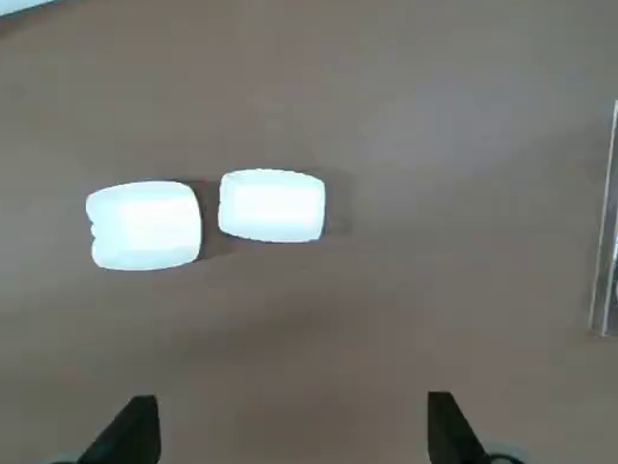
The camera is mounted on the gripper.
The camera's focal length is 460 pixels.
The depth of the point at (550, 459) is 23.2 inches.
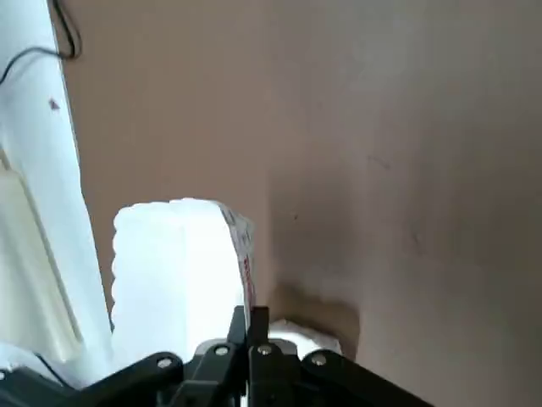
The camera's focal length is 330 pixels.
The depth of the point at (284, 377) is 3.5 inches.
